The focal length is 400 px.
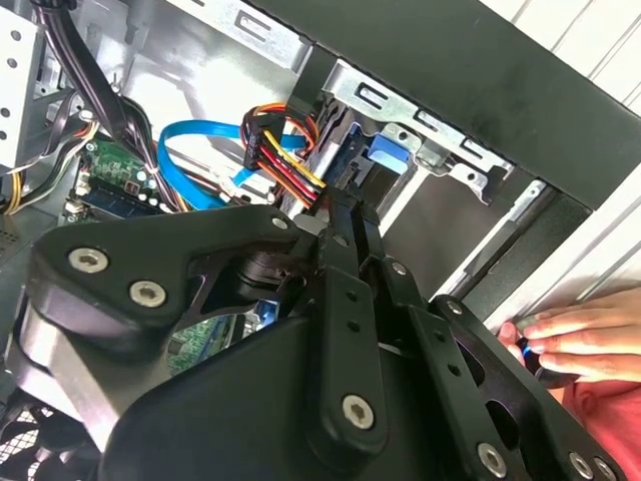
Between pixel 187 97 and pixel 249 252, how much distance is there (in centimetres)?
25.1

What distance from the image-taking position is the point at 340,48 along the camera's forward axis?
133 mm

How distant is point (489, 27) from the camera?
0.129 m

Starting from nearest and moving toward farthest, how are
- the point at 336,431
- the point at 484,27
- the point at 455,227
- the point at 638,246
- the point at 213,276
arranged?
the point at 336,431
the point at 213,276
the point at 484,27
the point at 455,227
the point at 638,246

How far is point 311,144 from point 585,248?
1.015ft

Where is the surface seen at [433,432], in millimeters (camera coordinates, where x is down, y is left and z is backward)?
(36, -21, -73)

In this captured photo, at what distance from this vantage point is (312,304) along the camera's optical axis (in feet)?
0.299

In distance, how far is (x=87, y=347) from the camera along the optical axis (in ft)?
0.219

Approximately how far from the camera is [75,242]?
2.79 inches

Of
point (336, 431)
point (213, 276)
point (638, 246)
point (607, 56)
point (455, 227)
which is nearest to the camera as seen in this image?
point (336, 431)

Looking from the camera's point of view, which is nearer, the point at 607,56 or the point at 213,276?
the point at 213,276

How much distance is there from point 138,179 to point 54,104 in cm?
9.2

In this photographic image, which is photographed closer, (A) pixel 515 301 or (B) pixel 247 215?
(B) pixel 247 215

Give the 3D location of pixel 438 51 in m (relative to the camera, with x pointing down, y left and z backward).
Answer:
(-0.063, -0.040, -0.133)

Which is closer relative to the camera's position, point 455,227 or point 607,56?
point 455,227

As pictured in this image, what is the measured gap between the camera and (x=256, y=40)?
135mm

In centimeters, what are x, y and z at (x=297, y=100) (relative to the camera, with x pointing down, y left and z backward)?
(-5.1, 0.8, -14.5)

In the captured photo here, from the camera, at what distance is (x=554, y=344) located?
38.1cm

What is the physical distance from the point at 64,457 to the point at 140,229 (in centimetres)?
35.5

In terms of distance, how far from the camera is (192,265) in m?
0.084

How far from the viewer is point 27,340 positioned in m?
0.072

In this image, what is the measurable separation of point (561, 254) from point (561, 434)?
0.353 metres

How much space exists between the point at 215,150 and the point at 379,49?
0.736ft
